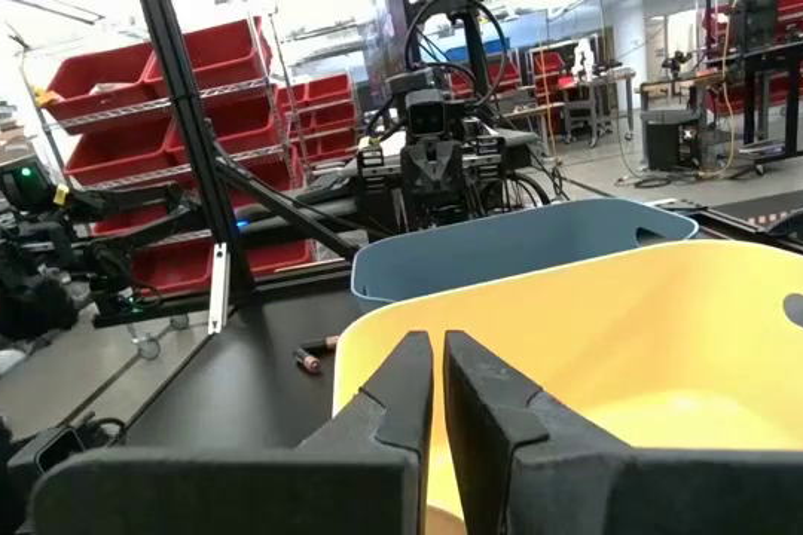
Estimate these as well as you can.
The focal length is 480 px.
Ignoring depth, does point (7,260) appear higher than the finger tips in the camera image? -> Yes.
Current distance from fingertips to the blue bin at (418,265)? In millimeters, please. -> Measured at the fingertips, my distance to the blue bin at (418,265) is 407 mm.
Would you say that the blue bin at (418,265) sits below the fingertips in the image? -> No.
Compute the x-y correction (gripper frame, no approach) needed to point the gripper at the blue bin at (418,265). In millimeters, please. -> The in-plane displacement from the gripper axis to the blue bin at (418,265) amounts to 24 mm to the right and 120 mm down.
